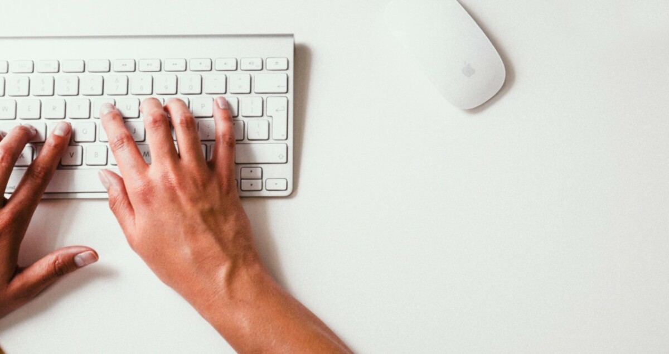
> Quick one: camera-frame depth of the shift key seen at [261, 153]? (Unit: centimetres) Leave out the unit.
48.1
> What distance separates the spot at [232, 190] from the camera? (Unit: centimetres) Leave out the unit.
47.5
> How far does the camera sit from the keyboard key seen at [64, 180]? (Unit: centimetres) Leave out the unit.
48.0
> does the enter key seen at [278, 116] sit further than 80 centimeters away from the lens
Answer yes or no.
No.
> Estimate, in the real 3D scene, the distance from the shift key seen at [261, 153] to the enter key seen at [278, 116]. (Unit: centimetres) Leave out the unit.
3.2
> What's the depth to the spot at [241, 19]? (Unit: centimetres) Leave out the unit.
50.4
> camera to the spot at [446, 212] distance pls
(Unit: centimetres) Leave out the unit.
48.7
